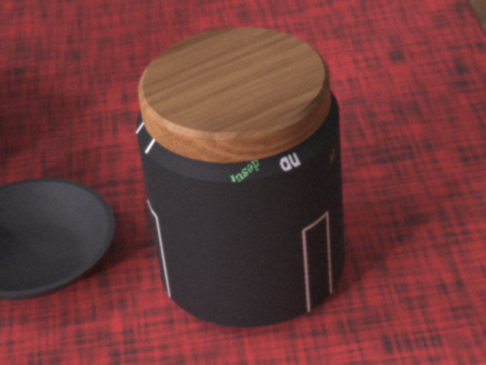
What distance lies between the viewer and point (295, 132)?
485 mm

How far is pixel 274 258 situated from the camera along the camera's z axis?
514 millimetres

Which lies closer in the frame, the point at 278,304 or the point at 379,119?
the point at 278,304

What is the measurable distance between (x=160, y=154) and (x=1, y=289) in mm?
122

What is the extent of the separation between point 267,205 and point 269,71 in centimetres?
5.6

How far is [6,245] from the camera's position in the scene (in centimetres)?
59.5

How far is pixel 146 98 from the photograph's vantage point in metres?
0.499

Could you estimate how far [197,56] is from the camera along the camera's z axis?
0.520 metres

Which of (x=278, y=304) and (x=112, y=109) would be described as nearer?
(x=278, y=304)

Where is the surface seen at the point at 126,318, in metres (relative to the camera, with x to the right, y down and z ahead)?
(-0.052, 0.061, 0.557)

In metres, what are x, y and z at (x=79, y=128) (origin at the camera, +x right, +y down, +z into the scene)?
(-0.088, -0.029, 0.670)

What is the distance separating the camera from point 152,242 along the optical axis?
1.951 ft

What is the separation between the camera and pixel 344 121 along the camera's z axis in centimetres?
65.6

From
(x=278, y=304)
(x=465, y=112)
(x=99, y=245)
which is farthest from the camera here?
(x=465, y=112)

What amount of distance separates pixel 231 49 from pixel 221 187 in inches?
2.62

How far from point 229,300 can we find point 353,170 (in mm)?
126

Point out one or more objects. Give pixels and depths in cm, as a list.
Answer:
- jar [243, 176]: 48.6 cm

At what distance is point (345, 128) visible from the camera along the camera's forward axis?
65.1 centimetres
